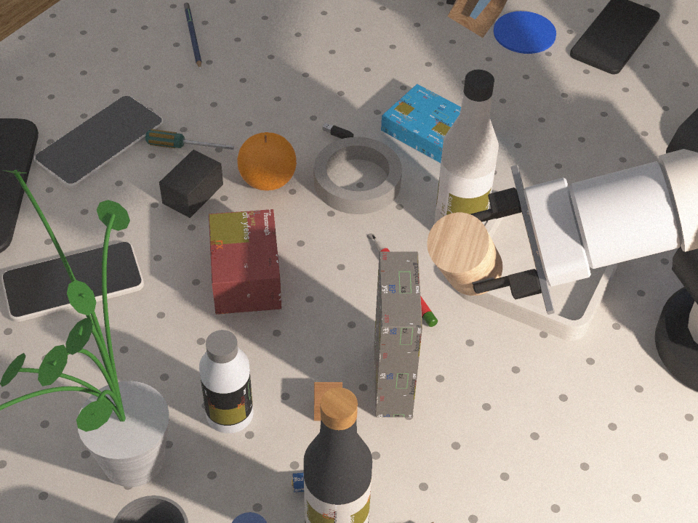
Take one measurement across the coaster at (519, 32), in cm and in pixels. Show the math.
True size ~ 8.5 cm
Edge pixels: (494, 32), (555, 32)
Apparent size = 555 - 494 = 61 px
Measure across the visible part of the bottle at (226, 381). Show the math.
True size ~ 4.8 cm
Edge pixels: (201, 384), (250, 379)
Apparent size = sqrt((250 - 201)**2 + (384 - 379)**2) = 49 px
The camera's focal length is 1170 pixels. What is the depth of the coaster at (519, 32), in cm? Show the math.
Depth = focal length * true size / apparent size = 1170 * 8.5 / 61 = 163.0 cm
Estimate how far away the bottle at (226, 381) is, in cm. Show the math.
Depth = focal length * true size / apparent size = 1170 * 4.8 / 49 = 114.6 cm
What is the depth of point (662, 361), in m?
1.247
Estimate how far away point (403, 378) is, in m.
1.147
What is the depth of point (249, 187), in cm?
140.6
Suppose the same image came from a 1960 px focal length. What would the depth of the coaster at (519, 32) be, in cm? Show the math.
Depth = focal length * true size / apparent size = 1960 * 8.5 / 61 = 273.1 cm
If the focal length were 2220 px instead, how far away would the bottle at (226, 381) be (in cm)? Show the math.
Depth = focal length * true size / apparent size = 2220 * 4.8 / 49 = 217.5 cm
